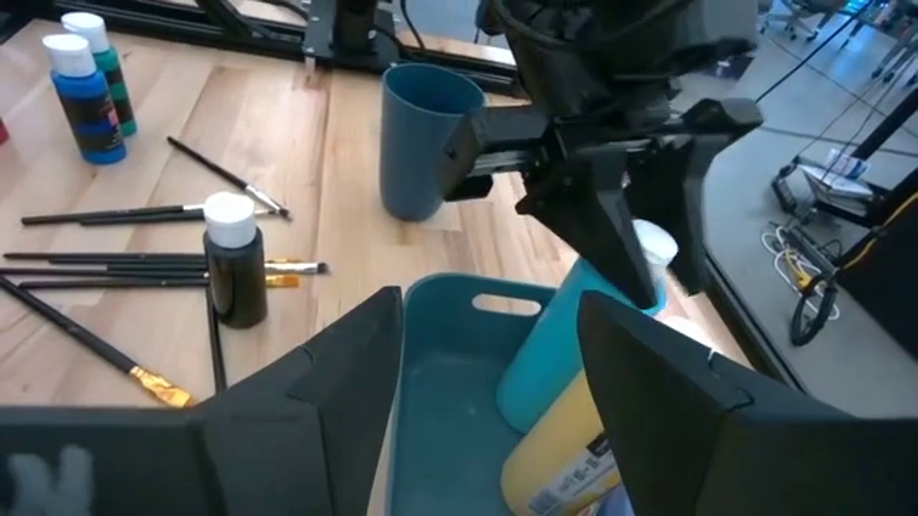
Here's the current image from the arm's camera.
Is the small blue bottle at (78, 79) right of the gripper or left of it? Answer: Left, no doubt.
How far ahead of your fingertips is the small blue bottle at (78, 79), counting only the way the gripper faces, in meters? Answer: 0.283 m ahead.
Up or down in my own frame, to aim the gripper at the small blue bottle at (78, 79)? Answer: To aim directly at the small blue bottle at (78, 79), the end effector must shift, in its own frame, up.
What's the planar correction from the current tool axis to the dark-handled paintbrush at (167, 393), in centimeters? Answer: You'd move 18.5 cm to the left and 11.8 cm down.
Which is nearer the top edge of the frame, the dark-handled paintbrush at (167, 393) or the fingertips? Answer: The fingertips are nearer the top of the frame than the dark-handled paintbrush at (167, 393).
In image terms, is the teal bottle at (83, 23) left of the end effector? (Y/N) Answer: Y
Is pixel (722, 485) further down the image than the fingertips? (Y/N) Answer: Y.
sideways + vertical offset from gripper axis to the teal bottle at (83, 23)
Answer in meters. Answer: The alignment correction needed for the teal bottle at (83, 23) in the gripper frame is 0.305 m to the left and 0.103 m up.
